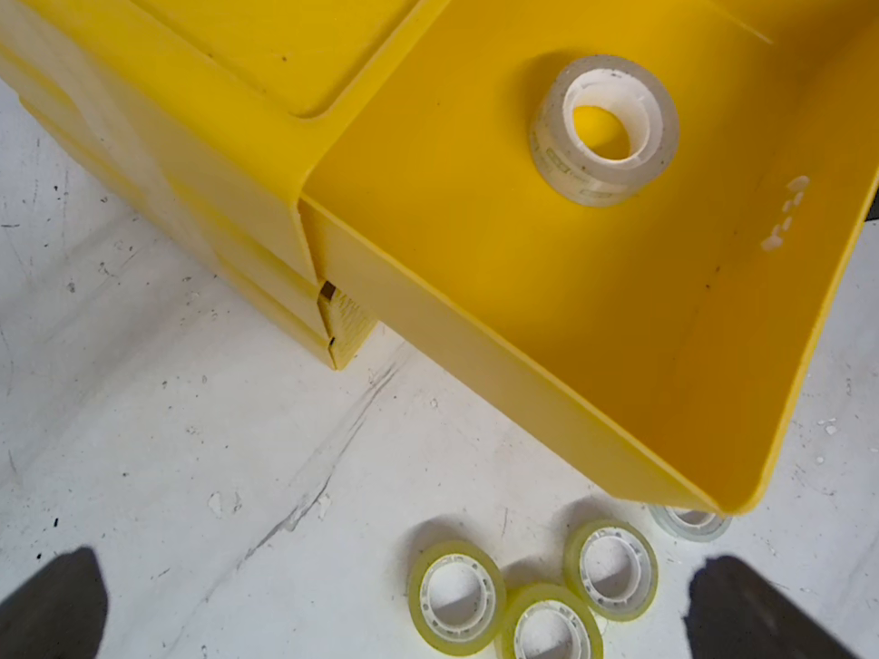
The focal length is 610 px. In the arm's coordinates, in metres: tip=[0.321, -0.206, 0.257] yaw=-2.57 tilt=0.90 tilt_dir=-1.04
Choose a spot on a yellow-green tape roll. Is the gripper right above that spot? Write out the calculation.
Yellow-green tape roll: at (548, 646)
Going straight down, the gripper lands at: (379, 559)
Gap right in the image: about 0.084 m
Gap up in the image: about -0.036 m
Image right, in the arm's axes = (cos(yaw), sin(yaw)) = (cos(-2.57), sin(-2.57)) = (-0.841, -0.541)
Image up, in the arm's axes = (-sin(yaw), cos(yaw)) = (0.541, -0.841)
Move = gap right * image right + gap up * image up = 0.084 * (-0.841, -0.541) + (-0.036) * (0.541, -0.841) = (-0.090, -0.015) m
Goal = tip + move = (0.321, -0.206) + (-0.090, -0.015) = (0.231, -0.221) m
Length of the move = sqrt((-0.090)^2 + (-0.015)^2) = 0.091 m
Lined up (within 0.02 m)? 0.091 >= 0.02, so no
